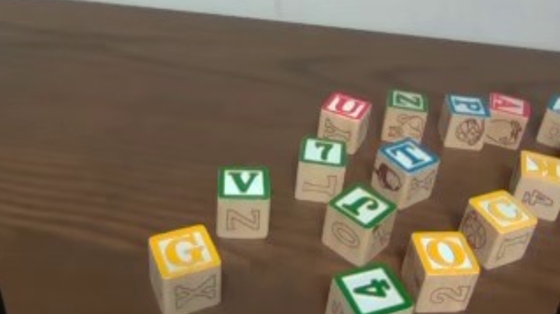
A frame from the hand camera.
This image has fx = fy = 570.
> Edge to edge, how wide is the small wooden cube near <186, 264>?
A) 1.4 centimeters
B) 3.4 centimeters
C) 2.2 centimeters
B
> So how far away from us is the small wooden cube near <186, 264> in this picture?
A) 27.8 centimeters
B) 41.1 centimeters
A
